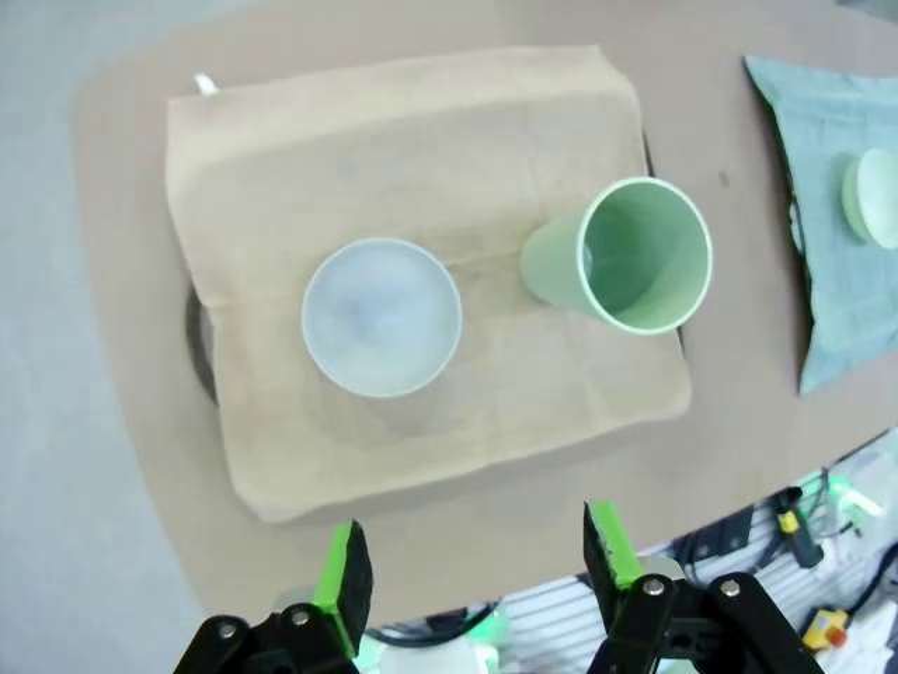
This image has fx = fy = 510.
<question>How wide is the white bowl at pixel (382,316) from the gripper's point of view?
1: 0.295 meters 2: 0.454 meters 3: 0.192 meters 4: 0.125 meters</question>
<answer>4</answer>
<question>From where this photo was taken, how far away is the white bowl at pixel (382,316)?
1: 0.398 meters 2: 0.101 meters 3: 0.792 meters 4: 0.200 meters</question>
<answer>1</answer>
